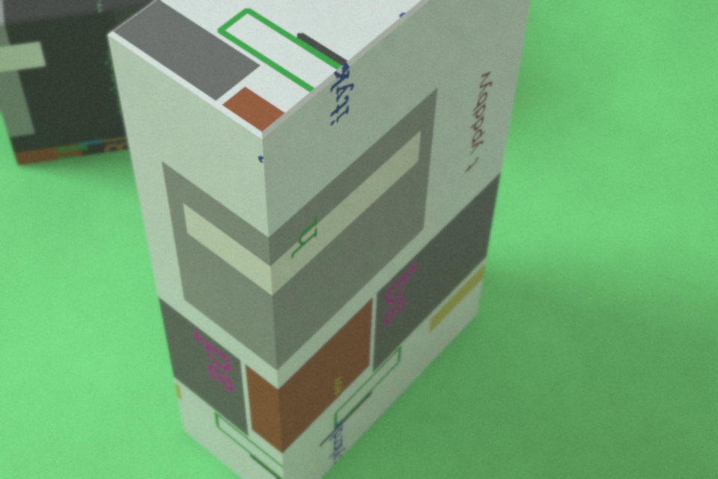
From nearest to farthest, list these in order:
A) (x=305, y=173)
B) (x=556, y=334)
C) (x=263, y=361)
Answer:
(x=305, y=173)
(x=263, y=361)
(x=556, y=334)

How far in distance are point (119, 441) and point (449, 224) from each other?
123 millimetres

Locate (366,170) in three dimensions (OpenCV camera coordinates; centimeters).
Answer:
(0.2, -1.5, 28.0)

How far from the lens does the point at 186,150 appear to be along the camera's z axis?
10.23 inches

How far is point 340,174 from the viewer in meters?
0.271

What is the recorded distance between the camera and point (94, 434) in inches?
15.07

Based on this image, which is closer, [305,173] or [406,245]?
[305,173]

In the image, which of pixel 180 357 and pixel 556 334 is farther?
pixel 556 334

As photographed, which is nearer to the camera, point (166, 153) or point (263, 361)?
point (166, 153)

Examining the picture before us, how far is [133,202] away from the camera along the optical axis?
437 millimetres

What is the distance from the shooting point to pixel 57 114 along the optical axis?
0.428 m

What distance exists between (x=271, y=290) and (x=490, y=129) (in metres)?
0.084

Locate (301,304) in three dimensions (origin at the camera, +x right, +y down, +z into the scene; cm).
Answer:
(-1.3, 1.5, 29.2)

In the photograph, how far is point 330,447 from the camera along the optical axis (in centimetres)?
36.7

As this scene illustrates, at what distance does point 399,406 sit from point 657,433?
7.9cm

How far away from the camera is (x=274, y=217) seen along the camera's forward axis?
257mm

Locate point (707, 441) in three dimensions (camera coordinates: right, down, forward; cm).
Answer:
(10.7, 6.2, 38.5)

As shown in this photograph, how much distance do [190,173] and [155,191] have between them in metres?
0.021

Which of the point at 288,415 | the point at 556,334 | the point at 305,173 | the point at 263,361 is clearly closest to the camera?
the point at 305,173

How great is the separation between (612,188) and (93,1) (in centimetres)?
18.8

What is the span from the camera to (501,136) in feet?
1.106

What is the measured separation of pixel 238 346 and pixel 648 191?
0.634ft

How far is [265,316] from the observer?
287 mm
